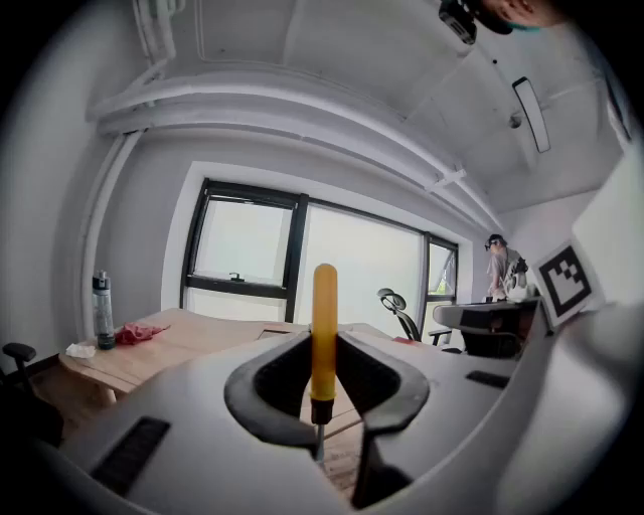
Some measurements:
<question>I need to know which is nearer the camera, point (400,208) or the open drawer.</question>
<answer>not in the image</answer>
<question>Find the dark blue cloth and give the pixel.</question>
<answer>no dark blue cloth visible</answer>
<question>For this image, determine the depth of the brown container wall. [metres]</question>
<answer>brown container wall not visible</answer>
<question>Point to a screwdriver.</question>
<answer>(324,333)</answer>
